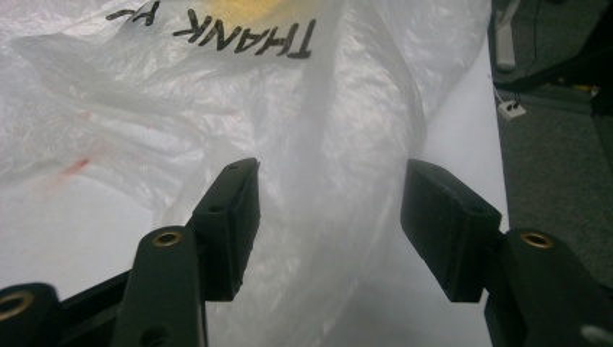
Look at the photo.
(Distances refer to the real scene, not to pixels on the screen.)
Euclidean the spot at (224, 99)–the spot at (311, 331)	5.2 inches
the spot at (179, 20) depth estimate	9.6 inches
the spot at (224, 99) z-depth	7.2 inches
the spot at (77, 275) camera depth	5.1 inches
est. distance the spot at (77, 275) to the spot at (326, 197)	4.2 inches
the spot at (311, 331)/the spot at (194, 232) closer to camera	the spot at (194, 232)
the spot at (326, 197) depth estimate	5.0 inches
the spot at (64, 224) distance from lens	5.6 inches
